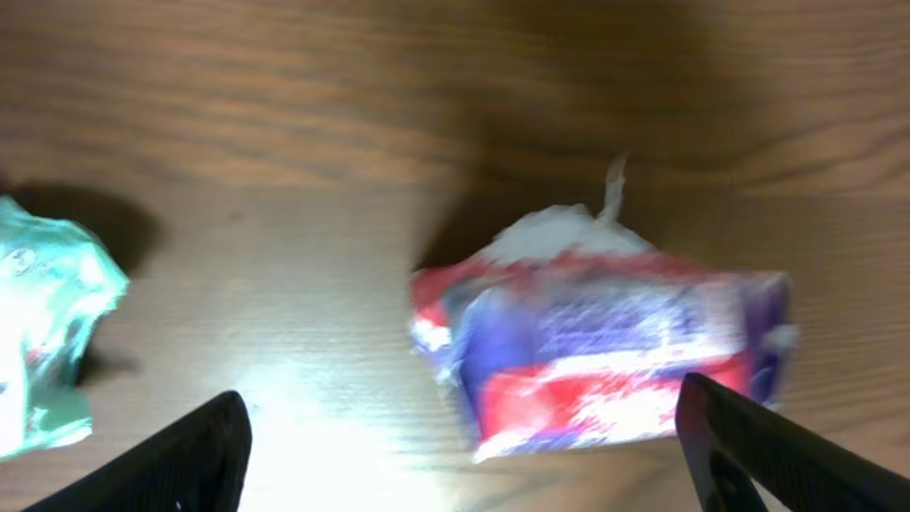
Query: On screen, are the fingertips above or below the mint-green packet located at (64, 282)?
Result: Below.
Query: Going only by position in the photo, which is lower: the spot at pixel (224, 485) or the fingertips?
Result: The spot at pixel (224, 485).
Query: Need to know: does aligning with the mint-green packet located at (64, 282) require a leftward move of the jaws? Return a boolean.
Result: true
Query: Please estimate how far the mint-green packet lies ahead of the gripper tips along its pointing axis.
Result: Approximately 0.11 meters.
